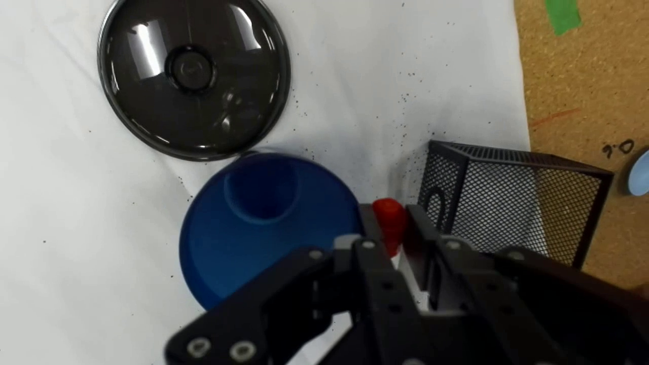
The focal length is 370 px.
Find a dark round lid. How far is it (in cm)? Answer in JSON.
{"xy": [194, 65], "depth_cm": 24.3}
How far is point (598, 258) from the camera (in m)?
0.356
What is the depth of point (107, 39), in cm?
23.3
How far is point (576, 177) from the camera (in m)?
0.271
